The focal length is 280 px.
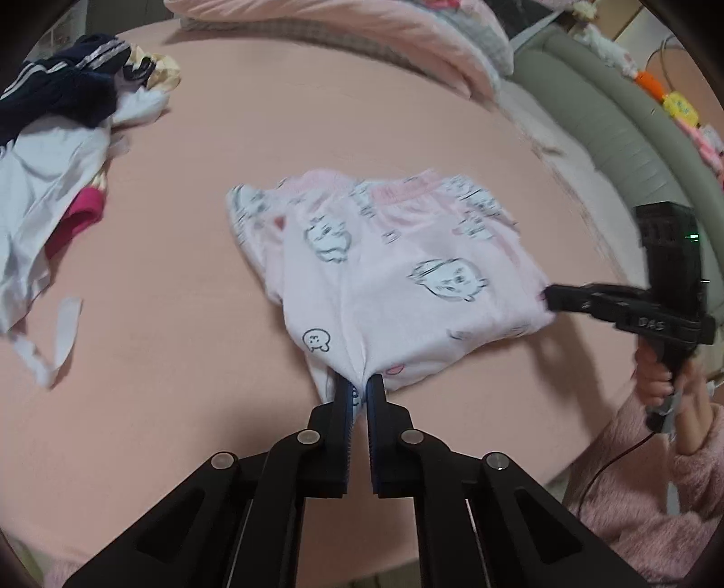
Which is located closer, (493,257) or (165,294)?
(165,294)

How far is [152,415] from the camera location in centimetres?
11.4

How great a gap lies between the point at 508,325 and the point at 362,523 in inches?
6.53

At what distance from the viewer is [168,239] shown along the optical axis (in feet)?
0.512

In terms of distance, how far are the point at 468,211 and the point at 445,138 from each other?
20.3 cm

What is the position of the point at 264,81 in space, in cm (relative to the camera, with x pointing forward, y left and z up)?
(27.1, 13.3, 30.7)

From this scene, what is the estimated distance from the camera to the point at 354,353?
0.449ft

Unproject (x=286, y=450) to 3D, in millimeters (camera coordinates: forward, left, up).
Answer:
(75, 23, -44)

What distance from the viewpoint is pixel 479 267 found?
0.638 ft

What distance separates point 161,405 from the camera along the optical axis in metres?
0.118

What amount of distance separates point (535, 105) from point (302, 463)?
143.1 cm

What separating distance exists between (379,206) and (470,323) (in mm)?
115

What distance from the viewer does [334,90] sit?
0.309m

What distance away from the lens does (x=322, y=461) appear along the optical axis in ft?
0.253

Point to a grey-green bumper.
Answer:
[610,117]

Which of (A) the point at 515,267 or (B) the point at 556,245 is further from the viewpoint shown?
(B) the point at 556,245

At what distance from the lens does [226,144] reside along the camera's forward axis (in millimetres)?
205

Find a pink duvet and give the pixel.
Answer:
(362,32)

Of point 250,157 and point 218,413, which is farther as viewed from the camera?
point 250,157

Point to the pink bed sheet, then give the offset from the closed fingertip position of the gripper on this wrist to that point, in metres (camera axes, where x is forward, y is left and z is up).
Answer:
(181, 280), offset (0.020, 0.115, 0.051)
